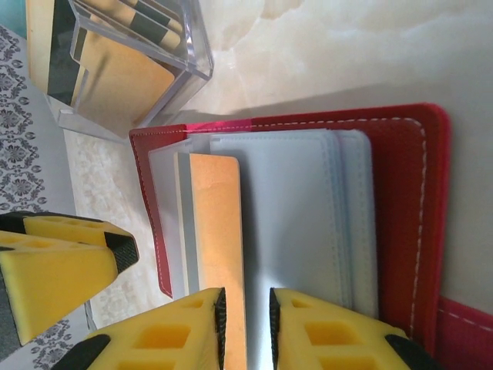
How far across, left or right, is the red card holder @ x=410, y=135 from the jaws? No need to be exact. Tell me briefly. Close to 34 mm to the right.
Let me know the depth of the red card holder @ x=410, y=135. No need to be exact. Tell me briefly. Approximately 64 mm.
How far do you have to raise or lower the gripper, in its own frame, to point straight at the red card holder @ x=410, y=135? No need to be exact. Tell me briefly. Just 55 mm up.
